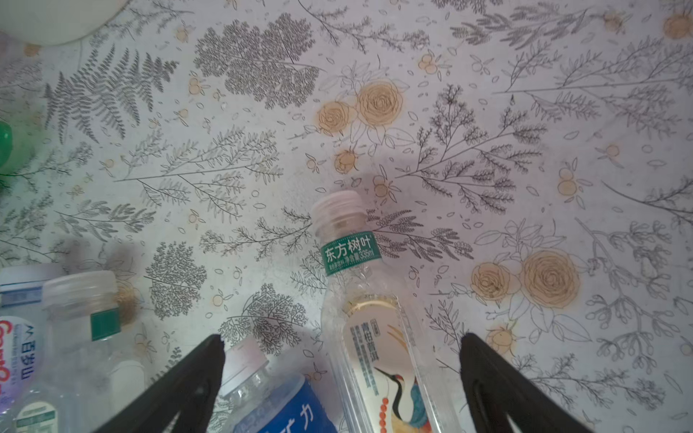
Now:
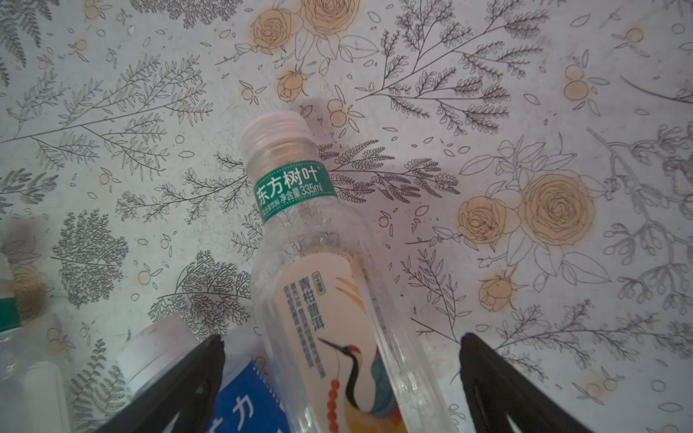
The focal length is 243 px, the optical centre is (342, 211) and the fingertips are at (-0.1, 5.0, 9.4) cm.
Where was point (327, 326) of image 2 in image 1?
[381, 359]
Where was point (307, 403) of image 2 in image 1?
[365, 413]
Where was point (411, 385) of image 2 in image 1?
[437, 407]
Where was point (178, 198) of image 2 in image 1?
[250, 240]
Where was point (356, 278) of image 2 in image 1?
[401, 327]
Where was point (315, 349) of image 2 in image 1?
[372, 374]
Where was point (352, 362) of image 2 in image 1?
[397, 386]
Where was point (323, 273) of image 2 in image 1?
[378, 321]
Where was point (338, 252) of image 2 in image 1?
[388, 306]
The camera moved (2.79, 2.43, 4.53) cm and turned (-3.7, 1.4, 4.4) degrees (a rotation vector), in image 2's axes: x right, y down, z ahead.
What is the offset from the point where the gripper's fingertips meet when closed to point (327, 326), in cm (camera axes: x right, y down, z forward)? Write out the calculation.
Same point in image 1: (381, 359)
Lens distortion: small
With the camera's turn undone = (381, 359) rotated by (3.7, -1.4, -4.4) degrees = (384, 335)
Parallax in x = 384 - 327 = 57 px
Pixels from centre = 384 - 342 = 42 px
Depth = (focal length * move right - pixels from centre * move ahead) / parallax = (243 * 2.79 - 42 * 4.53) / 57 = (677.97 - 190.26) / 57 = 487.71 / 57 = 8.6 cm
Right of the camera ≈ -0.5 cm
Down from the camera ≈ 3.8 cm
Offset = (right, down, depth) - fingertips = (-0.5, 3.8, 8.6) - (-0.1, 5.0, 9.4) = (-0.4, -1.2, -0.8) cm
If I closed now, would that point be between the fingertips? maybe
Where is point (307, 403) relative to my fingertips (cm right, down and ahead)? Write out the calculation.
Same point in image 1: (365, 413)
Lens distortion: small
With the camera's turn undone = (365, 413) rotated by (3.7, -1.4, -4.4) degrees = (372, 385)
Parallax in x = 372 - 307 = 65 px
Pixels from centre = 372 - 342 = 30 px
Depth = (focal length * move right - pixels from centre * move ahead) / parallax = (243 * 2.79 - 30 * 4.53) / 65 = (677.97 - 135.9) / 65 = 542.07 / 65 = 8.3 cm
Right of the camera ≈ -1.2 cm
Down from the camera ≈ 6.2 cm
Offset = (right, down, depth) - fingertips = (-1.2, 6.2, 8.3) - (-0.1, 5.0, 9.4) = (-1.1, 1.2, -1.1) cm
If I closed now, would that point be between the fingertips? yes
